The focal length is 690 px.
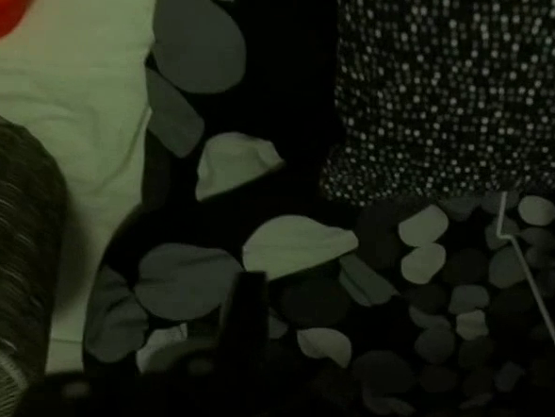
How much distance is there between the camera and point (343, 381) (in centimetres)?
90.7

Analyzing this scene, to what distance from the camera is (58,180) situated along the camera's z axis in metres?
0.716

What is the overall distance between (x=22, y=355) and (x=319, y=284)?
379 mm

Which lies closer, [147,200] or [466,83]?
[466,83]

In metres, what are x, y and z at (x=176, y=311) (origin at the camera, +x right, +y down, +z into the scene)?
(-0.102, 0.106, 0.713)

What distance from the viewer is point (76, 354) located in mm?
910

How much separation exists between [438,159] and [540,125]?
0.072 m

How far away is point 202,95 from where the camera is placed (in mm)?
627

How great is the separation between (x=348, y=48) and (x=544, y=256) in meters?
0.459

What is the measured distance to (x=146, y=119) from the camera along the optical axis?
697 mm

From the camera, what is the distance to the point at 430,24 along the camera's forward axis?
416 millimetres

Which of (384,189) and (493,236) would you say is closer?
(384,189)

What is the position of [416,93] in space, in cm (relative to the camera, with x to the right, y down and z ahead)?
(9.2, -7.5, 45.1)

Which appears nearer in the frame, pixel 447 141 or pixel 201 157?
pixel 447 141

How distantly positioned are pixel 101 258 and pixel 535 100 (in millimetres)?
532

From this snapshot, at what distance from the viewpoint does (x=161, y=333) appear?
74.0cm

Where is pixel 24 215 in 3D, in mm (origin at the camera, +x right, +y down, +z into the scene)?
(-215, 6, 605)

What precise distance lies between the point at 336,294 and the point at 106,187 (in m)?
0.290

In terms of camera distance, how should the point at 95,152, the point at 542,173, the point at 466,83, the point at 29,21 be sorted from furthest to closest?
the point at 95,152 > the point at 29,21 > the point at 542,173 > the point at 466,83

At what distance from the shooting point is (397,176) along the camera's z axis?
50.6 cm

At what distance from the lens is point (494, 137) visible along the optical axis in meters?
0.462

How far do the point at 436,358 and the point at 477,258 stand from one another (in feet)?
0.520

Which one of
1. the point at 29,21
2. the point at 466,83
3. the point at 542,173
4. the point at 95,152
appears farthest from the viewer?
the point at 95,152
